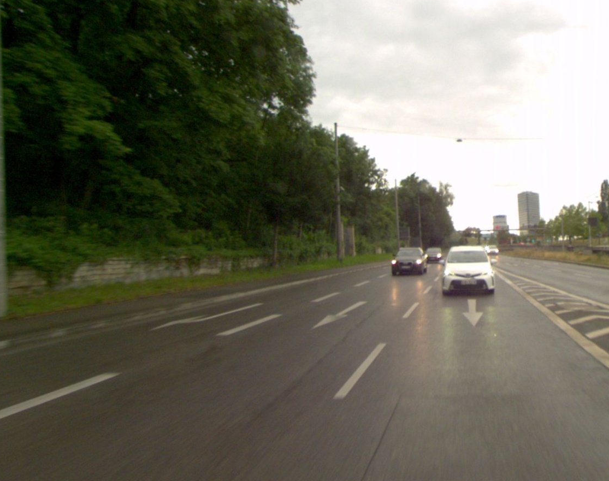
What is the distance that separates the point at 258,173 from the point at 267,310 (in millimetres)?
16649

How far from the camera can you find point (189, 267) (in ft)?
79.8

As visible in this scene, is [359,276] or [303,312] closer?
[303,312]

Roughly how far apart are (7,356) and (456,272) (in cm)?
1099

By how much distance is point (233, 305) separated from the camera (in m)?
17.0

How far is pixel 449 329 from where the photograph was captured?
9728 millimetres

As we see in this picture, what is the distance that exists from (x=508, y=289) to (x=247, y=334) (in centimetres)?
997

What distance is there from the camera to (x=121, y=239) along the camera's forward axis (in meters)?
22.8

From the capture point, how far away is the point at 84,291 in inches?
697

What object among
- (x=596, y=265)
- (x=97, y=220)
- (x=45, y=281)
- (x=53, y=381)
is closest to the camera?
(x=53, y=381)

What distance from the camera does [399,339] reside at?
29.9 feet

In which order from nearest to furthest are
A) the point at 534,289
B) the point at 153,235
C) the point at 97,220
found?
the point at 534,289 < the point at 97,220 < the point at 153,235

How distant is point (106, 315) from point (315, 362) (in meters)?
8.49

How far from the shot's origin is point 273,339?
33.3 ft

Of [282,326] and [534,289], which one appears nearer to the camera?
[282,326]

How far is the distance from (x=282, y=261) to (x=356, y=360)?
26842mm

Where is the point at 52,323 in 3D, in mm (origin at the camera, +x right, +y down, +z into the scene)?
(-5450, 1946, 13682)

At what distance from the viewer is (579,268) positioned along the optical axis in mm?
25610

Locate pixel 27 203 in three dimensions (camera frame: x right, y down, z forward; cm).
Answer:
(-1080, -146, 2510)

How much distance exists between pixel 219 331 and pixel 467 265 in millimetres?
8979

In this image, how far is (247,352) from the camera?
357 inches

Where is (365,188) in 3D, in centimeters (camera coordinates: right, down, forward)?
(851, -689, 6639)

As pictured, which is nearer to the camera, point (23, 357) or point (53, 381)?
point (53, 381)
